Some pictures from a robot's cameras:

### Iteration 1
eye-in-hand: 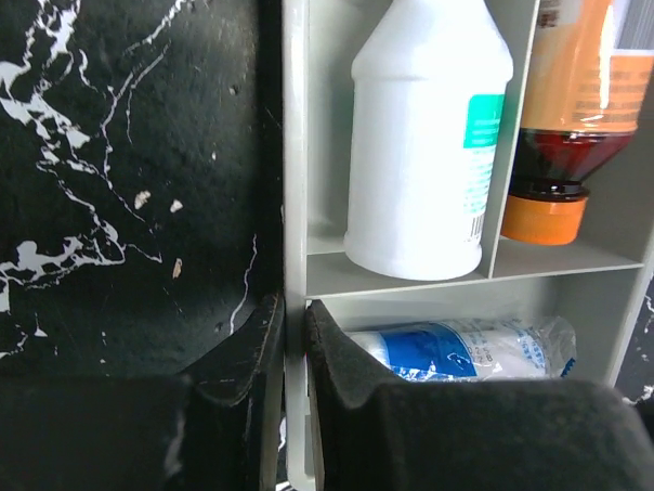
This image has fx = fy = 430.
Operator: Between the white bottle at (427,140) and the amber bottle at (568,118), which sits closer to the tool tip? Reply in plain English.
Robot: The white bottle is the closer one.
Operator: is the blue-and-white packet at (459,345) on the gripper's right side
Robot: yep

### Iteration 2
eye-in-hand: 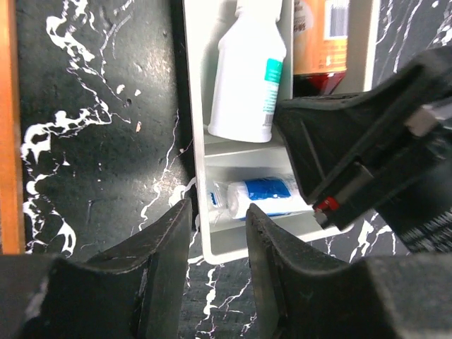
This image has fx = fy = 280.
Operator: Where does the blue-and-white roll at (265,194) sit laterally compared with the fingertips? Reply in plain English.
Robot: Close to 0.036 metres to the right.
